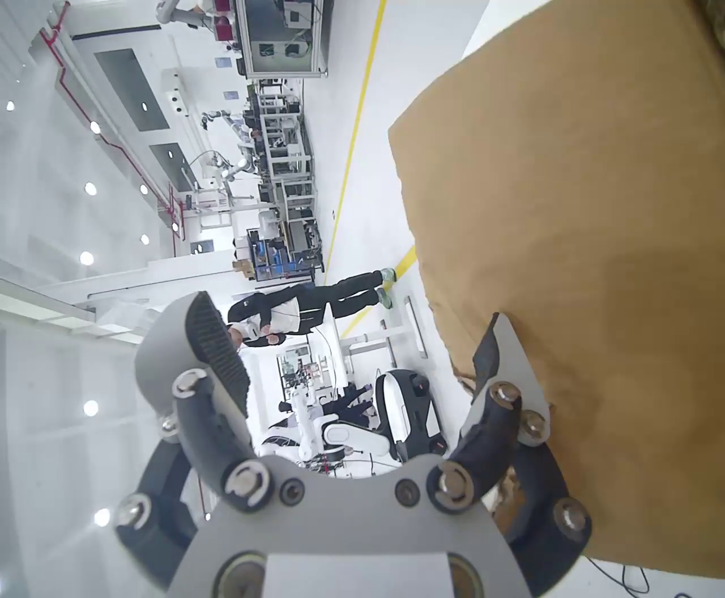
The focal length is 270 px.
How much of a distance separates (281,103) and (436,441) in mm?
5576

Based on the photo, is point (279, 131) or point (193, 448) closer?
point (193, 448)

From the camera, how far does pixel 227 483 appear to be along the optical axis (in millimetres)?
60

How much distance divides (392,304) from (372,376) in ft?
4.14

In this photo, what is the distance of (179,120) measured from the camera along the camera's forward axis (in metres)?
6.36

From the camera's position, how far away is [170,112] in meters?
6.22

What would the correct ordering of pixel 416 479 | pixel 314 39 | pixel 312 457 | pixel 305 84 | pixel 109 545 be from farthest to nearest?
1. pixel 109 545
2. pixel 305 84
3. pixel 314 39
4. pixel 312 457
5. pixel 416 479

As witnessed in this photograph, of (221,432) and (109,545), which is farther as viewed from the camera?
(109,545)

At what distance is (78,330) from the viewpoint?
489.7 cm

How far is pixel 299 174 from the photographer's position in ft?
15.24

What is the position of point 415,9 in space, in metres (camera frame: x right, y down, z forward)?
(0.324, -1.526, 1.302)

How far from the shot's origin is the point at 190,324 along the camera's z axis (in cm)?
9.0

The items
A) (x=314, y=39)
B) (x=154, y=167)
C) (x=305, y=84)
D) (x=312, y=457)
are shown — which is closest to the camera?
(x=312, y=457)

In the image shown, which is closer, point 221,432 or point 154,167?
point 221,432

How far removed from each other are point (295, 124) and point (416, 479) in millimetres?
5484

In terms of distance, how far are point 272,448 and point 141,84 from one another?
27.127 feet

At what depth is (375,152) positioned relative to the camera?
2124 millimetres

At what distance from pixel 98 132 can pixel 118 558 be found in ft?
28.83

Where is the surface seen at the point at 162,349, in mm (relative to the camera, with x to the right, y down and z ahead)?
(-60, 15, 84)

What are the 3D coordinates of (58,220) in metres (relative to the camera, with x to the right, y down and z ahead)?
(-5.495, -1.519, 4.621)

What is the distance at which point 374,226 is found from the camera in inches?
96.52

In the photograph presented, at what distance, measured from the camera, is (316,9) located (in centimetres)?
228.7

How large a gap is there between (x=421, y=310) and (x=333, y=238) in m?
2.52
